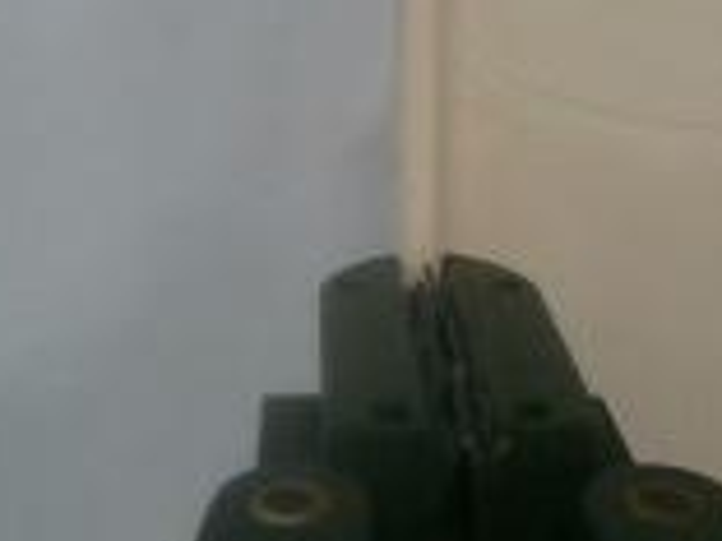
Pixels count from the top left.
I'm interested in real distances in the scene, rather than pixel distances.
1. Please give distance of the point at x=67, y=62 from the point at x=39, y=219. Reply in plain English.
The Euclidean distance from the point at x=67, y=62 to the point at x=39, y=219 measures 3.0 cm.
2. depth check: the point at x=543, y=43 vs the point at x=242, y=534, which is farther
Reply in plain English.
Comparing how far the point at x=543, y=43 and the point at x=242, y=534 are from the camera, the farther is the point at x=543, y=43.
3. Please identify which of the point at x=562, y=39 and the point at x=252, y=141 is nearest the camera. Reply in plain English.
Of the point at x=562, y=39 and the point at x=252, y=141, the camera is closer to the point at x=562, y=39.
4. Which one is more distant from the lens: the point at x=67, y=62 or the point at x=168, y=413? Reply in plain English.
Between the point at x=67, y=62 and the point at x=168, y=413, the one lying at greater depth is the point at x=67, y=62.
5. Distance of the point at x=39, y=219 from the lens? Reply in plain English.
The camera sees the point at x=39, y=219 at a depth of 15.4 cm.
